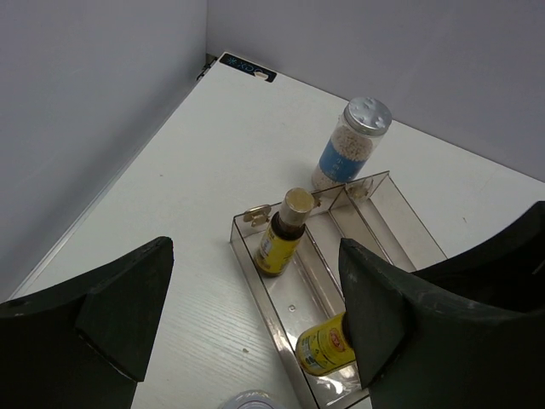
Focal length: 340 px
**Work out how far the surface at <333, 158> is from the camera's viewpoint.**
approx. 18 inches

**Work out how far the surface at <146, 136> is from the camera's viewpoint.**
approx. 22 inches

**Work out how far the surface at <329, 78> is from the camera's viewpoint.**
approx. 25 inches

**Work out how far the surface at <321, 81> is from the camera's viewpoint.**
approx. 25 inches

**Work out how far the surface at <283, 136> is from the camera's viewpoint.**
approx. 22 inches

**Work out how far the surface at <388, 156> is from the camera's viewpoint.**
approx. 23 inches

